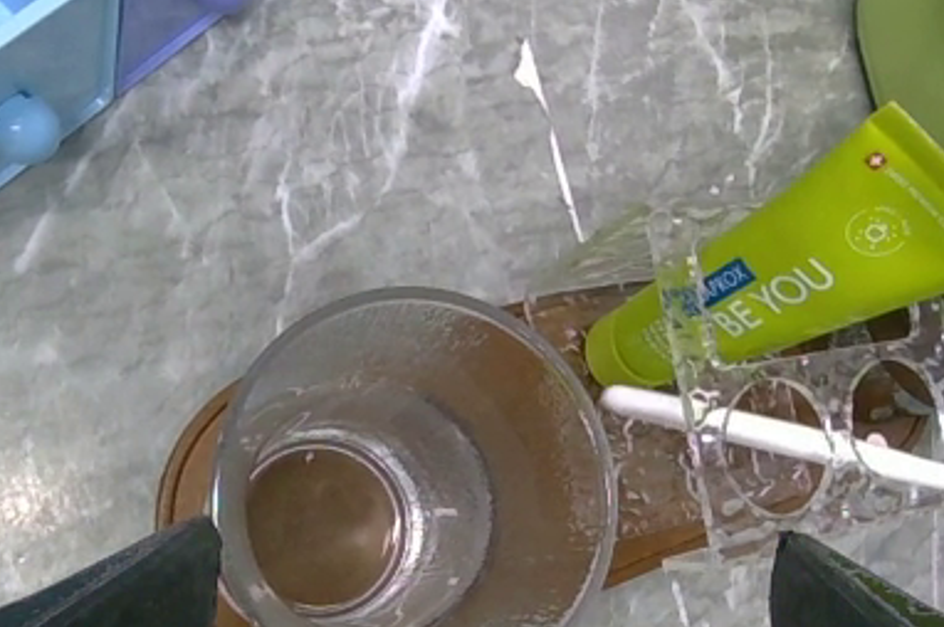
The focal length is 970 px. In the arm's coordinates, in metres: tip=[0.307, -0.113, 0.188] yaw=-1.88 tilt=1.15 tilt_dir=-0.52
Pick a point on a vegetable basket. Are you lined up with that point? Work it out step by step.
Vegetable basket: pixel (932, 60)
Where the gripper would land if it went straight down: (310, 594)
Error right in the picture ≈ 0.235 m
Error up in the picture ≈ 0.222 m
Picture right, in the arm's axes = (cos(yaw), sin(yaw)) = (cos(-1.88), sin(-1.88)) = (-0.304, -0.953)
Picture up, in the arm's axes = (-sin(yaw), cos(yaw)) = (0.953, -0.304)
Move = error right × picture right + error up × picture up = 0.235 × (-0.304, -0.953) + 0.222 × (0.953, -0.304) = (0.140, -0.291) m
Target = tip + move = (0.307, -0.113) + (0.140, -0.291) = (0.447, -0.404) m
Length of the move = √(0.140² + (-0.291)²) = 0.323 m
Lined up (within 0.02 m)? 0.323 ≥ 0.02, so no
